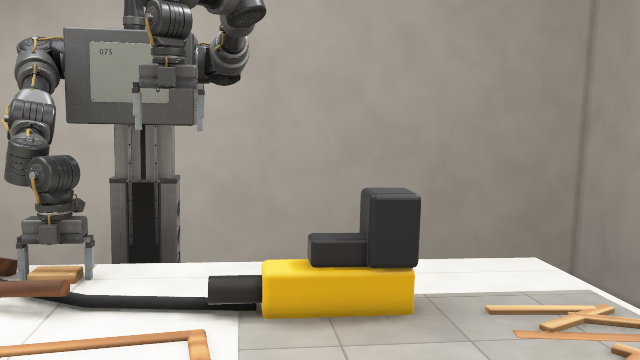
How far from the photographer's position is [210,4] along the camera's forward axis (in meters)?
1.212

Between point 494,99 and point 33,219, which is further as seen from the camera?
point 494,99

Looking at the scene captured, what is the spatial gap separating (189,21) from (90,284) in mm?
553

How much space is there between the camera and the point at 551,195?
3.897 m

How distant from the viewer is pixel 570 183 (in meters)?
3.906

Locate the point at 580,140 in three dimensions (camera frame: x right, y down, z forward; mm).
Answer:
(1830, -277, 3877)

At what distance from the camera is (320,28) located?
352.6cm

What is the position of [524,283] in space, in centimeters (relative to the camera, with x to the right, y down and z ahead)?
(42.7, 21.6, 115.2)

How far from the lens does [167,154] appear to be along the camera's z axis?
180.2cm

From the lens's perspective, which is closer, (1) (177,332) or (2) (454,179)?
(1) (177,332)

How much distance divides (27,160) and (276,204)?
2576 mm

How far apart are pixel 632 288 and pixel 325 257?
3.161 metres

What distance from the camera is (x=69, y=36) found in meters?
1.532

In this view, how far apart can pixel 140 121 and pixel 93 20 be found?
2579 mm

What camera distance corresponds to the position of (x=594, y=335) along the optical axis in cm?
86.8

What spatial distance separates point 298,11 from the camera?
3.494 m

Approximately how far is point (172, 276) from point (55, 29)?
2.744 m

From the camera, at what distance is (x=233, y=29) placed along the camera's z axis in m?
1.355

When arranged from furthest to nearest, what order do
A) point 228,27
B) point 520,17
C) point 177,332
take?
point 520,17, point 228,27, point 177,332

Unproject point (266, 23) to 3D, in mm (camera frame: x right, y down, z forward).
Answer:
(-337, -985, 3475)

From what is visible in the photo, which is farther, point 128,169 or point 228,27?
point 128,169

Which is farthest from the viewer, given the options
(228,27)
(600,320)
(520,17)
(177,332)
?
(520,17)

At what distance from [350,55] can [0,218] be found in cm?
240.7
